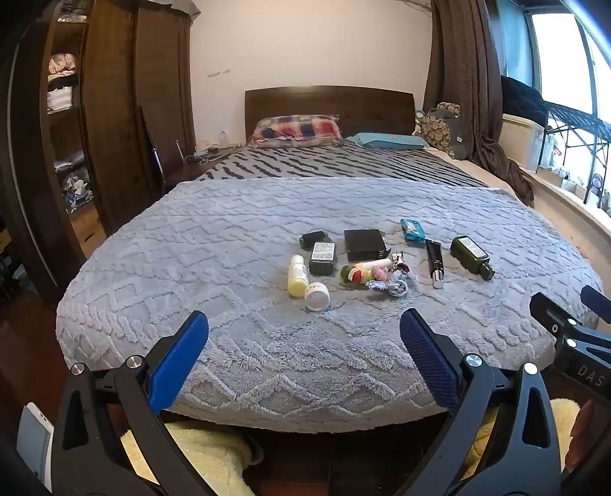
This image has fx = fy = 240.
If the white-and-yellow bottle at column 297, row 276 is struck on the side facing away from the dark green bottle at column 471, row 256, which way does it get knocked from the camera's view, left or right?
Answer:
right
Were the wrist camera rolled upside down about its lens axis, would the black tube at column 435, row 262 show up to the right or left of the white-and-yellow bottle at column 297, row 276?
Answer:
left
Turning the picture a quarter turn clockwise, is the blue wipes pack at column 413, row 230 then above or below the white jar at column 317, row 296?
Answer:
below
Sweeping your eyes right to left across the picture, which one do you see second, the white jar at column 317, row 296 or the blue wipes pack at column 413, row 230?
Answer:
the white jar
